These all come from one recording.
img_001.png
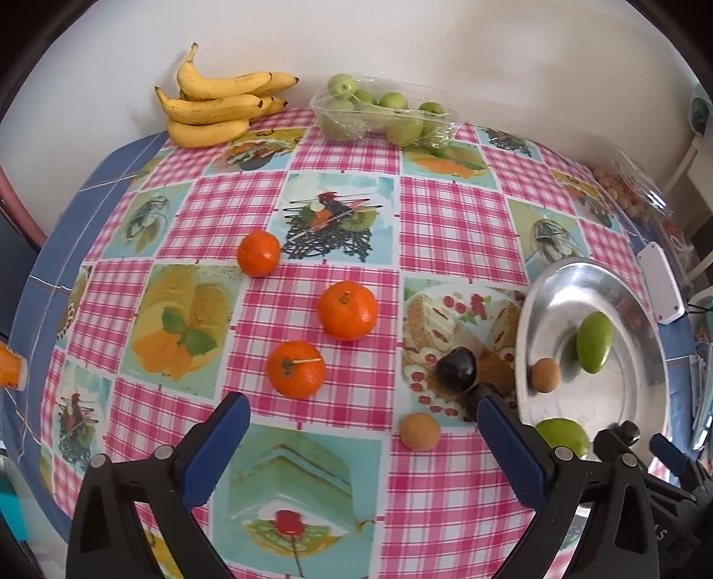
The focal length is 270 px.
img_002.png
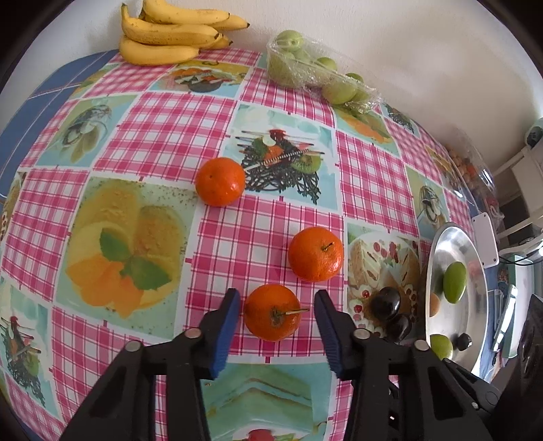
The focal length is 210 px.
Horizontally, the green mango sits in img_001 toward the right.
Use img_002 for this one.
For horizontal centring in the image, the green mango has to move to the left.
